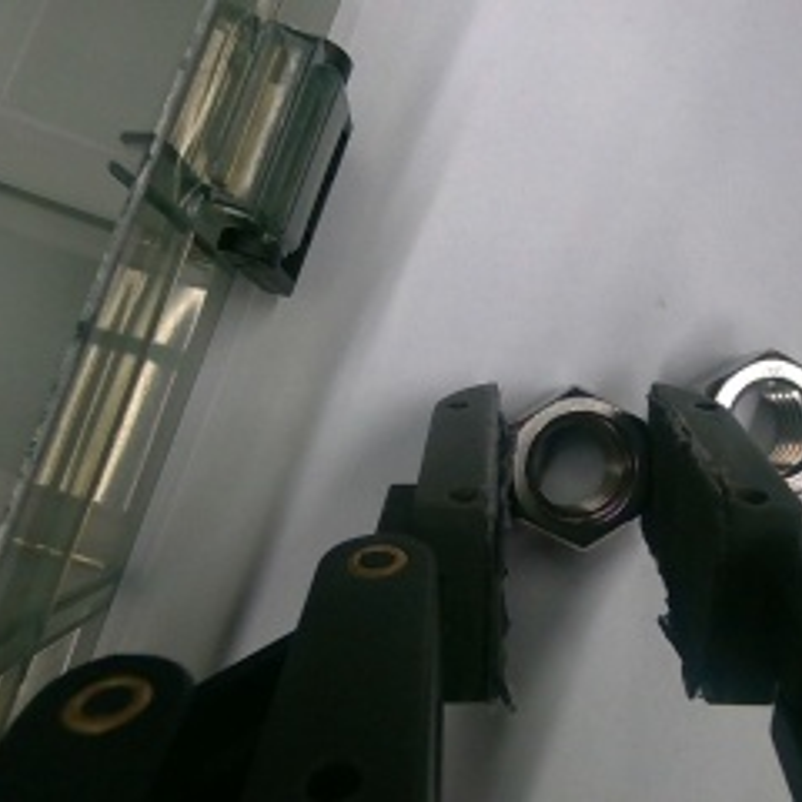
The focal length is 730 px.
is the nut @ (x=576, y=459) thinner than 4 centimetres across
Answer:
yes
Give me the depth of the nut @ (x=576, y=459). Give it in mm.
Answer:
104 millimetres
